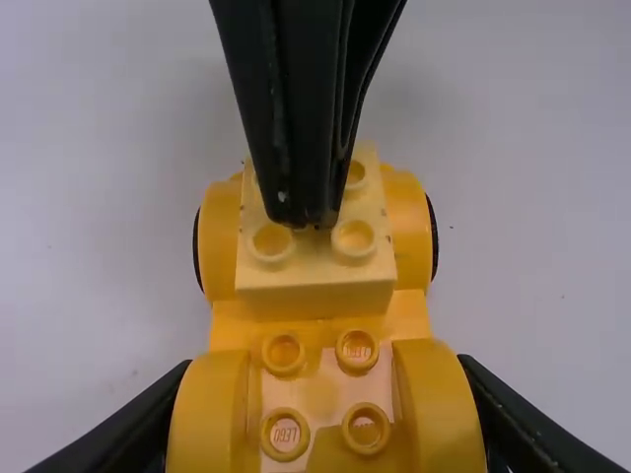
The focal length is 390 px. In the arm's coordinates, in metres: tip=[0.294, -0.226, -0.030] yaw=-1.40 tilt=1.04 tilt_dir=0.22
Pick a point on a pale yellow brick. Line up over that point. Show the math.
Pale yellow brick: at (315, 277)
Spot straight below the gripper: (325, 379)
Gap right in the image ≈ 0.001 m
Gap up in the image ≈ 0.012 m
Image right, in the arm's axes = (cos(yaw), sin(yaw)) = (cos(-1.40), sin(-1.40)) = (0.170, -0.985)
Image up, in the arm's axes = (-sin(yaw), cos(yaw)) = (0.985, 0.170)
Move = gap right × image right + gap up × image up = 0.001 × (0.170, -0.985) + 0.012 × (0.985, 0.170) = (0.012, 0.001) m
New position = tip + move = (0.294, -0.226) + (0.012, 0.001) = (0.306, -0.225) m
Distance to move = √(0.012² + 0.001²) = 0.012 m
Lined up before the move (within 0.02 m)? 0.012 < 0.02, so yes
